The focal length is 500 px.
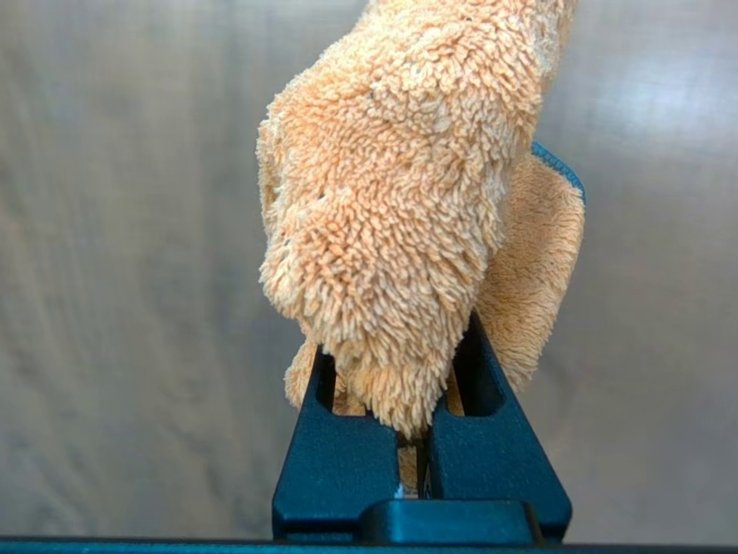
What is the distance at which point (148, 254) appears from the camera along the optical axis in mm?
308

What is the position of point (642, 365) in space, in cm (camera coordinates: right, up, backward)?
(14.4, -4.7, -26.2)

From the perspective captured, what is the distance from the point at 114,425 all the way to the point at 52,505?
0.134 meters

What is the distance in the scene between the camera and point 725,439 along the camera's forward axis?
0.876ft

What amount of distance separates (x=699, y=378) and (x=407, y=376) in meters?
0.241

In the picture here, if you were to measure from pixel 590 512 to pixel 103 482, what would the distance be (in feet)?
1.204

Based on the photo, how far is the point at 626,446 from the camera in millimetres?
281

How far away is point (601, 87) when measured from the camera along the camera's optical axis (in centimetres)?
22.0

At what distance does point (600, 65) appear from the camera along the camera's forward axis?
0.217 m

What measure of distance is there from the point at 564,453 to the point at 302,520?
0.267 meters

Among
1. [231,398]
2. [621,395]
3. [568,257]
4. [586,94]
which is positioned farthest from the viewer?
[231,398]

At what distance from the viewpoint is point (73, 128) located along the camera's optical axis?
28.8cm

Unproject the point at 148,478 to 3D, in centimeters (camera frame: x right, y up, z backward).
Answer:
(-17.4, -15.9, -38.2)

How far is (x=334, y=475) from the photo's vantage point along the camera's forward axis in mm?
73

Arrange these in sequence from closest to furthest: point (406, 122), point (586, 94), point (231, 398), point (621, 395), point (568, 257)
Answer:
point (406, 122) < point (568, 257) < point (586, 94) < point (621, 395) < point (231, 398)

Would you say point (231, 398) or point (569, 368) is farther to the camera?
point (231, 398)

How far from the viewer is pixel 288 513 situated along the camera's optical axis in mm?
67

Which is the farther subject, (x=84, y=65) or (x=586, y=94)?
(x=84, y=65)

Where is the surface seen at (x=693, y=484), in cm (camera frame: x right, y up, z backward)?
(18.3, -11.7, -28.1)

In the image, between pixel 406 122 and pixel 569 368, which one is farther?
pixel 569 368

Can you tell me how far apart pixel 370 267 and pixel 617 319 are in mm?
216

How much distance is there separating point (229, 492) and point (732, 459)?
1.065 ft

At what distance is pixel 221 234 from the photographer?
0.291 m
